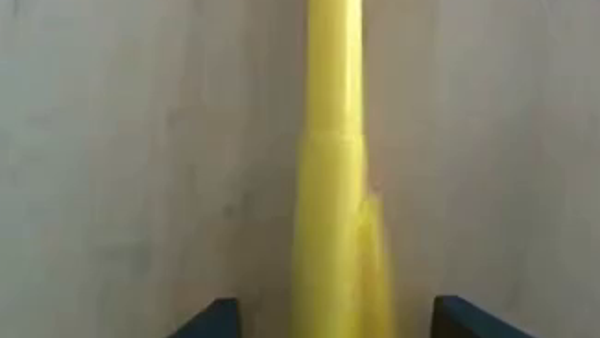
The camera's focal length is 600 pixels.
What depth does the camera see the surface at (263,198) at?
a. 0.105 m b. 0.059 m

a

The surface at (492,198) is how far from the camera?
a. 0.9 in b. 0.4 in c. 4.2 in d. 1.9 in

c

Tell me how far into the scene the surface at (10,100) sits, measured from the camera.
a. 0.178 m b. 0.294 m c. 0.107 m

c

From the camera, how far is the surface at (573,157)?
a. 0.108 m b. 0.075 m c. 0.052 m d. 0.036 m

a

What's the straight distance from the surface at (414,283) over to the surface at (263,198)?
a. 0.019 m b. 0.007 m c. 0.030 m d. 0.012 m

c

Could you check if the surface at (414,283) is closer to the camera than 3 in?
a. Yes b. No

b

